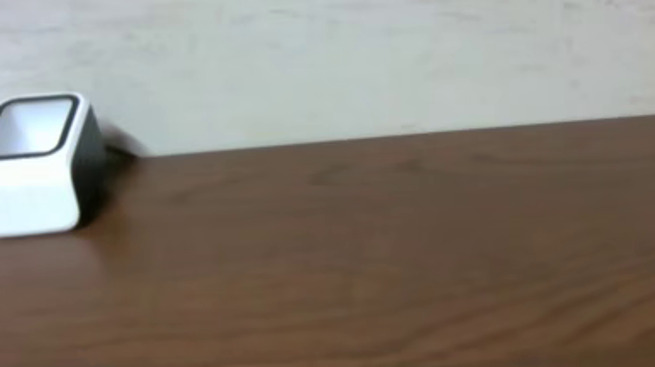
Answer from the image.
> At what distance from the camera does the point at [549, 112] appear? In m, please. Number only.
0.599
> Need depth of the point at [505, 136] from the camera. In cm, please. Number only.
58.2
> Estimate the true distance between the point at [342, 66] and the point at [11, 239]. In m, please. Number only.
0.337
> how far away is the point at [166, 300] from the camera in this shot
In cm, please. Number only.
39.1
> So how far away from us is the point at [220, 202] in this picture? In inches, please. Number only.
20.1
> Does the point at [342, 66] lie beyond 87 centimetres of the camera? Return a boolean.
False
